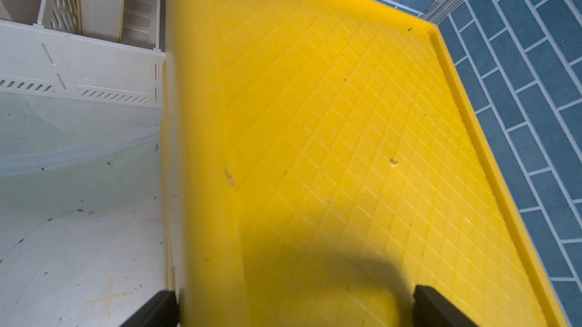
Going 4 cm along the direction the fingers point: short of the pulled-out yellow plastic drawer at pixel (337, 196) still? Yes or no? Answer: no
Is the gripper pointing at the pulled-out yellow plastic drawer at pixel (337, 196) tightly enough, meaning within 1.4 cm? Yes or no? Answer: no
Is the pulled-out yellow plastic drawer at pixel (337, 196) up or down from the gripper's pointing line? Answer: up
